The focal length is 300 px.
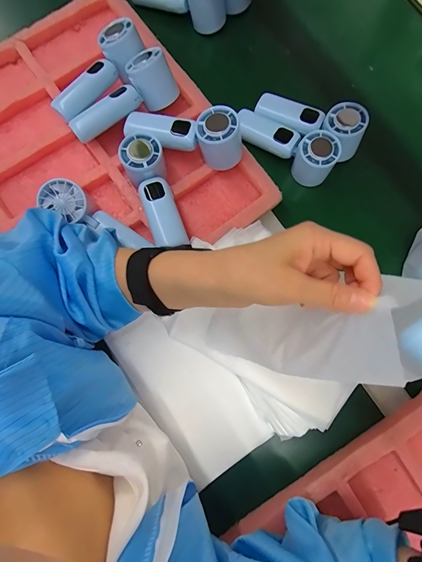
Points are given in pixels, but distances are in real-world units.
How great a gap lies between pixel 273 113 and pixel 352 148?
0.396 ft

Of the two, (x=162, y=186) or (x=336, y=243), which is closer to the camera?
(x=336, y=243)

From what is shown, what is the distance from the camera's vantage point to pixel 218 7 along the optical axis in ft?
1.440

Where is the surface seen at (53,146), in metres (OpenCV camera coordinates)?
(-0.213, -0.182, 0.410)

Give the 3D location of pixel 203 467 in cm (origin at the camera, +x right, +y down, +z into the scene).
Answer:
(-1.0, 23.0, 37.5)

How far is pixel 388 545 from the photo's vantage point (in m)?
0.267

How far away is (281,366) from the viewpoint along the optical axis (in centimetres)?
28.0

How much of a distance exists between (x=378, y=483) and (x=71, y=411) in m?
0.361

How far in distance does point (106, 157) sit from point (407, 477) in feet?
1.781

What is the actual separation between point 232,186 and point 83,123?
206 mm

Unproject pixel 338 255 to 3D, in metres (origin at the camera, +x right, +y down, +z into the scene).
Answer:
(0.094, -0.019, 0.223)

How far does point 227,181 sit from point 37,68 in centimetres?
31.0

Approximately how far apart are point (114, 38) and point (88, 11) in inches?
4.28

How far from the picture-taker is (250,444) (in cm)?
37.9

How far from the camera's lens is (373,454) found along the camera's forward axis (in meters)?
0.350

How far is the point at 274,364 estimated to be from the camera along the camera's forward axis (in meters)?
0.290

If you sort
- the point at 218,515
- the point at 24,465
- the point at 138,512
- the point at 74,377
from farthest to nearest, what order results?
1. the point at 218,515
2. the point at 74,377
3. the point at 138,512
4. the point at 24,465

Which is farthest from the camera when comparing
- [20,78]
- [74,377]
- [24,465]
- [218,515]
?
[20,78]

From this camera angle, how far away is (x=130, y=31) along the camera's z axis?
1.233 ft

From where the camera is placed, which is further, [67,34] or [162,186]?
[67,34]

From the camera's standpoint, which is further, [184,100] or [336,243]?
[184,100]

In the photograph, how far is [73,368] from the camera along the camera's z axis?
245 mm

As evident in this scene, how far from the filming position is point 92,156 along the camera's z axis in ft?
1.340
